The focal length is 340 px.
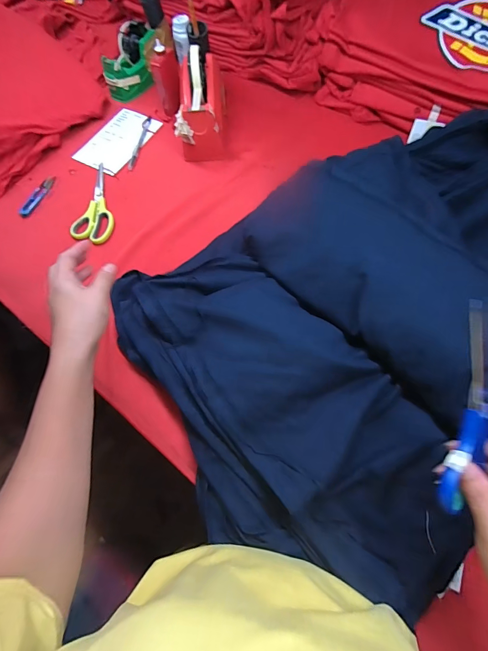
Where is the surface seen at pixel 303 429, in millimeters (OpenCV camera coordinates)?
(66, 115, 373)

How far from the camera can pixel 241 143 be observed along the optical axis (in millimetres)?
645

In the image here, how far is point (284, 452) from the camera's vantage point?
369 mm

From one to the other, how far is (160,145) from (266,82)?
0.27 metres

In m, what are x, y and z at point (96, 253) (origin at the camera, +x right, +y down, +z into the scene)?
(-0.252, -0.123, 0.576)

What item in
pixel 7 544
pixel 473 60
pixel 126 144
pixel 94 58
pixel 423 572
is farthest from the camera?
pixel 94 58

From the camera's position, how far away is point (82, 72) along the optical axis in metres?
0.75

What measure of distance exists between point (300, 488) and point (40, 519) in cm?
24.4

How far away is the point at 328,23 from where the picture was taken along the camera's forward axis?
59.6 cm

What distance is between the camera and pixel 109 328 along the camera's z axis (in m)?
0.51

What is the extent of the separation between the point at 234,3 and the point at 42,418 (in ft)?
2.52

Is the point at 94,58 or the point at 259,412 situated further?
the point at 94,58

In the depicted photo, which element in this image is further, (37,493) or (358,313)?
(358,313)

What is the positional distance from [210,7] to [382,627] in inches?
39.16

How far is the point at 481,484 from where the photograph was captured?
26.4 centimetres

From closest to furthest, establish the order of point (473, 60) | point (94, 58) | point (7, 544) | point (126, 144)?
point (7, 544) < point (473, 60) < point (126, 144) < point (94, 58)

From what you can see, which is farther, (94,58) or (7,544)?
(94,58)

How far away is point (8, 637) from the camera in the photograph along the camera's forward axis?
0.21 meters

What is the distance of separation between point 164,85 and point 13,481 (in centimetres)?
69.1

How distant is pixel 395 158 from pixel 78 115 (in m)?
0.62

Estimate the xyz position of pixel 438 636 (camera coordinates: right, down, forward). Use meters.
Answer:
(0.203, 0.324, 0.352)

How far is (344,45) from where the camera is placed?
1.966 feet

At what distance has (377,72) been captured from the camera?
1.971ft
